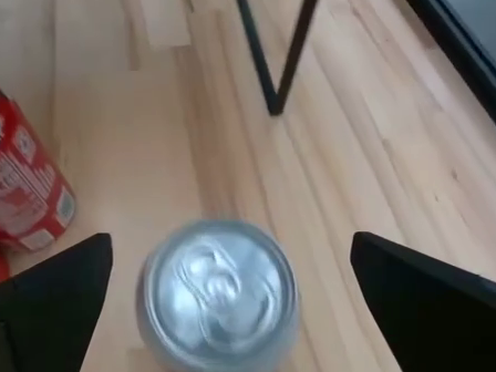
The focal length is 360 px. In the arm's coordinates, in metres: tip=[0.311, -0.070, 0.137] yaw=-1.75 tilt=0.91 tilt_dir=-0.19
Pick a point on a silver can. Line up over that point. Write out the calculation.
Silver can: at (218, 314)
Spot straight below the gripper: (229, 266)
Offset right in the image ≈ -0.004 m
Offset up in the image ≈ -0.017 m
Image right, in the arm's axes = (cos(yaw), sin(yaw)) = (cos(-1.75), sin(-1.75)) = (-0.178, -0.984)
Image up, in the arm's axes = (-sin(yaw), cos(yaw)) = (0.984, -0.178)
Move = offset right × image right + offset up × image up = -0.004 × (-0.178, -0.984) + (-0.017) × (0.984, -0.178) = (-0.016, 0.007) m
Goal = tip + move = (0.311, -0.070) + (-0.016, 0.007) = (0.295, -0.063) m
Distance to move = √((-0.016)² + 0.007²) = 0.017 m
Already lined up (within 0.02 m)? 0.017 < 0.02, so yes
